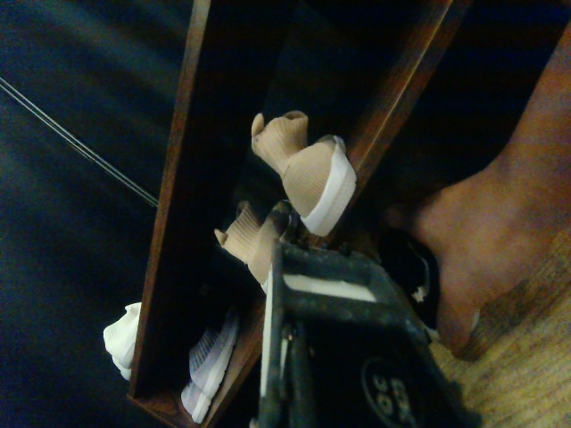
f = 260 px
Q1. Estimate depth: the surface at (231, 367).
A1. Relative to the camera, the surface at (231, 367) sits at a depth of 33.7 cm.

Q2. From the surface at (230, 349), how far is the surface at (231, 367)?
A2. The surface at (230, 349) and the surface at (231, 367) are 2.0 cm apart.

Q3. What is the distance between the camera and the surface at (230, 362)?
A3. The surface at (230, 362) appears at a camera distance of 34.4 cm.

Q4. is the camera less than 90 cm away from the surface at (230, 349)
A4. Yes

